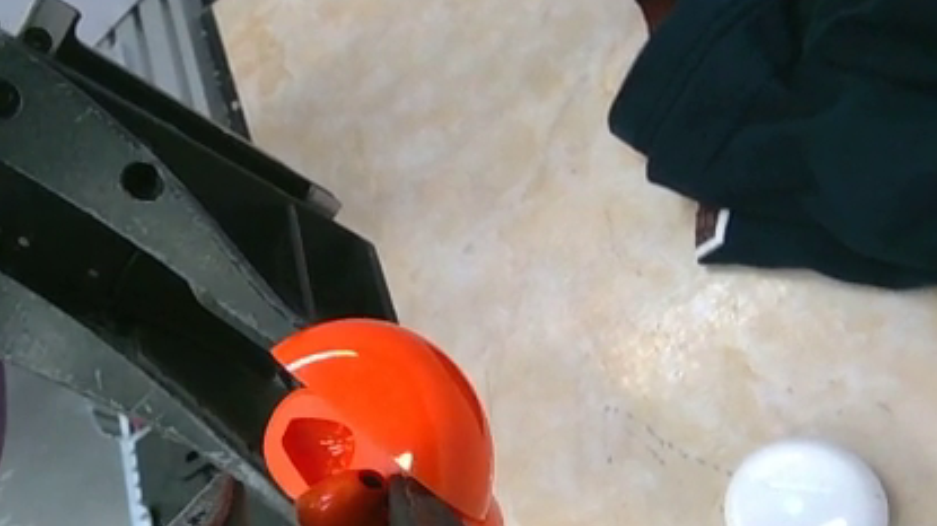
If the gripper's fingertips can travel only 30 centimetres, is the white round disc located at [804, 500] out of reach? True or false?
false
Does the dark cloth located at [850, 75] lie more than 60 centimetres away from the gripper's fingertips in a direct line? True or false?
false
